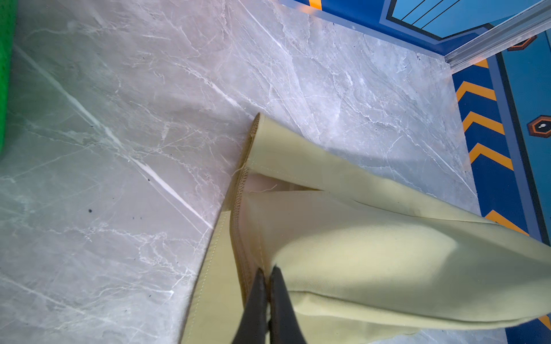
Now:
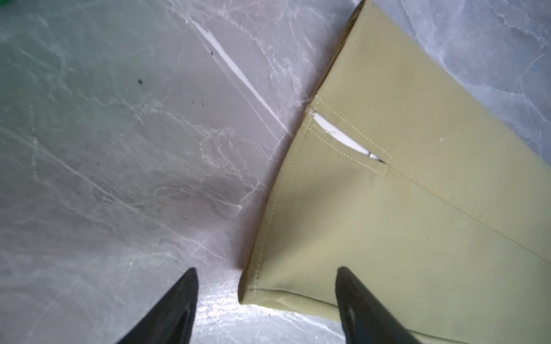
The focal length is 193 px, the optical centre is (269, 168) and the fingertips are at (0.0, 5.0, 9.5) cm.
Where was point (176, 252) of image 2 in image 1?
[117, 340]
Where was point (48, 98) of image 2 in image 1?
[12, 237]
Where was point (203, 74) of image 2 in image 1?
[142, 196]
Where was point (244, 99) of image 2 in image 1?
[175, 208]
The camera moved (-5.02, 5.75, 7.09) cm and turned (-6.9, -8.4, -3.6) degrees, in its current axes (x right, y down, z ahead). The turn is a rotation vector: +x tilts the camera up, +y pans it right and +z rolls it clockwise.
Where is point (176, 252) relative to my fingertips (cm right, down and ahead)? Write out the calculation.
In image 1: (117, 340)
Lens distortion: small, but non-square pixels can throw off triangulation
Estimated depth ≈ 13.2 cm
Right of the camera ≈ -6.4 cm
Down from the camera ≈ 5.4 cm
Offset = (right, down, depth) - fingertips = (-6.4, 5.4, 13.2) - (0.0, 5.0, 9.5) = (-6.4, 0.4, 3.7) cm
Between the fingers? no
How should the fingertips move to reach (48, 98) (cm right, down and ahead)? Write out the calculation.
In image 1: (12, 237)
Lens distortion: small, but non-square pixels can throw off triangulation
Estimated depth ≈ 11.4 cm
Right of the camera ≈ -13.1 cm
Down from the camera ≈ -3.9 cm
Offset = (right, down, depth) - fingertips = (-13.1, -3.9, 11.4) - (0.0, 5.0, 9.5) = (-13.1, -8.9, 1.9) cm
Between the fingers? no
